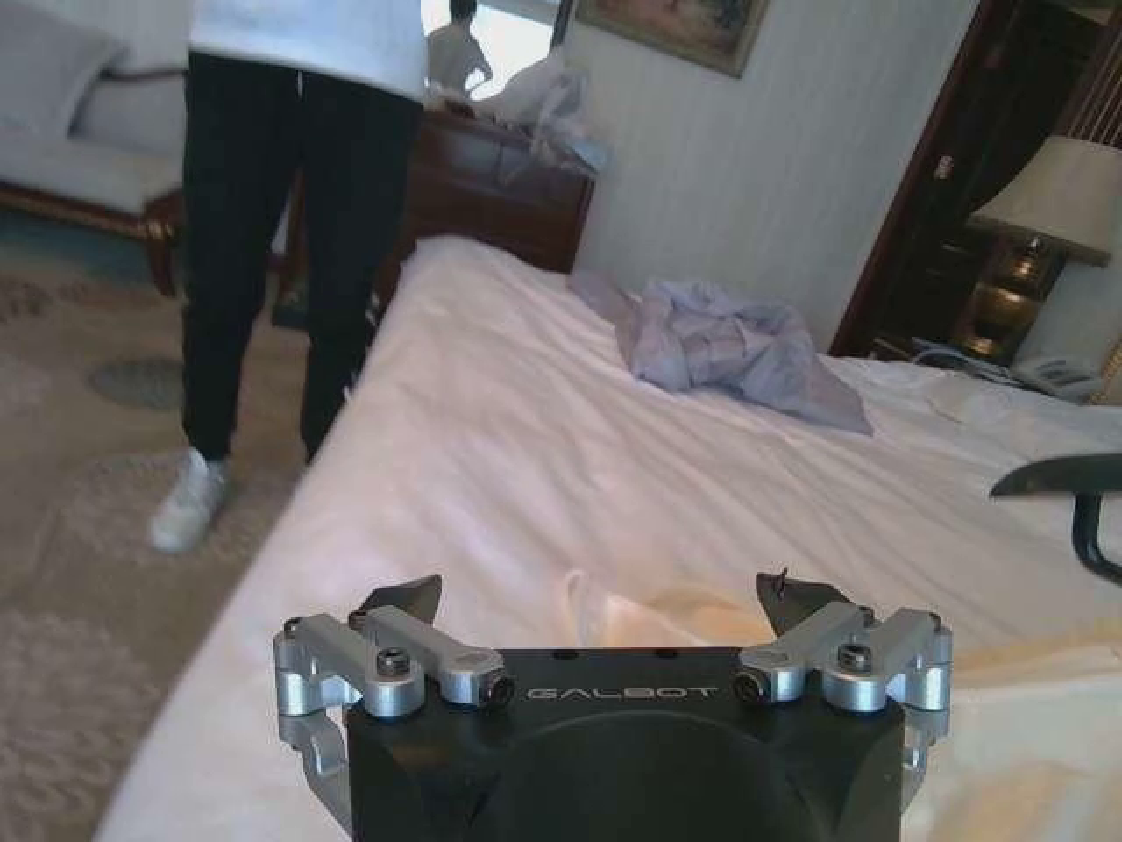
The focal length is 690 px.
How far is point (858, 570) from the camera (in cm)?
56.6
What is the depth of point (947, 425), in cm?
125.9
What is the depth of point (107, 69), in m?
2.774
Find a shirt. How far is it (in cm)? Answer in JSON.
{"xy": [369, 42], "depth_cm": 104.4}
